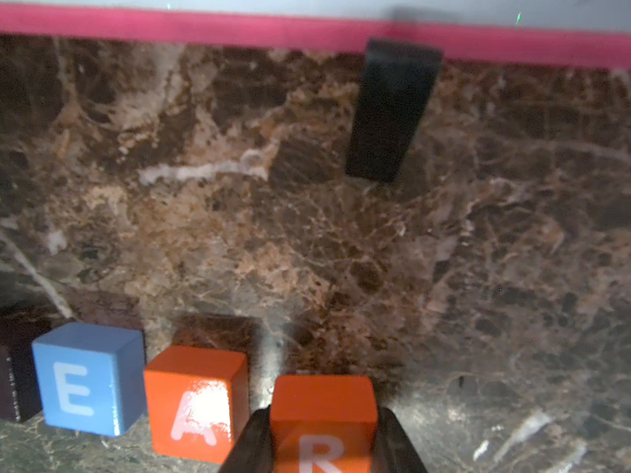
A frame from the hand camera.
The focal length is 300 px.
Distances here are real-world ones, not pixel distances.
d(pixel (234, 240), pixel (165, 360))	44 mm
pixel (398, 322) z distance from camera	95 mm
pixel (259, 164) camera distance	92 mm
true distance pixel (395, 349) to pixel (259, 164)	70 mm
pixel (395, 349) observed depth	96 mm
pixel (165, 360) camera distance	98 mm
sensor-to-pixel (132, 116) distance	95 mm
